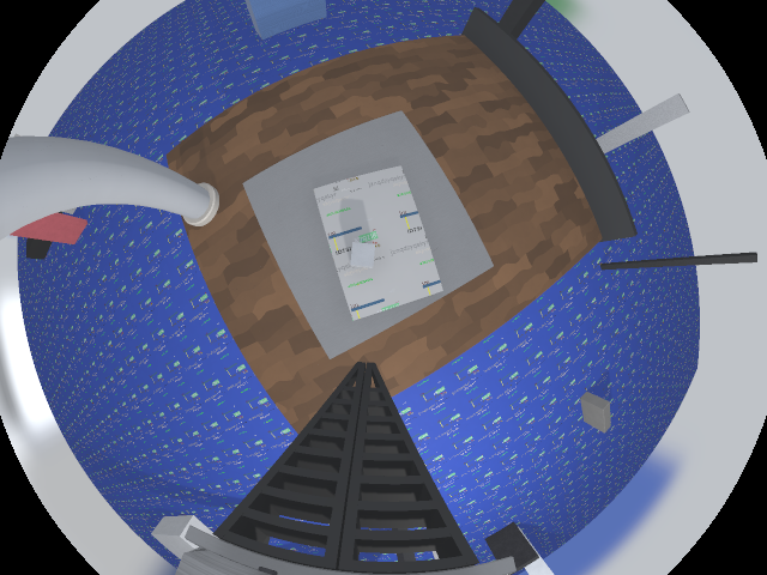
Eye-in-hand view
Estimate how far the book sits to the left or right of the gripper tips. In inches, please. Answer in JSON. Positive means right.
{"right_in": 0.4}
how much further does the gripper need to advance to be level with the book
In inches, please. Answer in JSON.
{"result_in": 13.0}
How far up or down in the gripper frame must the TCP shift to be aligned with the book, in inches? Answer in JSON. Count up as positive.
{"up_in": 1.9}
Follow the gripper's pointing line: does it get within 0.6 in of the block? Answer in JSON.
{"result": false}
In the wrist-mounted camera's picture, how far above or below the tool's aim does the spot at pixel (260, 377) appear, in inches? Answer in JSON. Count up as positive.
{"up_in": -8.6}
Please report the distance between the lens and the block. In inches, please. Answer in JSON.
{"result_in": 15.6}
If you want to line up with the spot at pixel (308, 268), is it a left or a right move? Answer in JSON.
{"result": "left"}
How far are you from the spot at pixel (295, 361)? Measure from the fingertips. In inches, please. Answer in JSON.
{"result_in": 13.5}
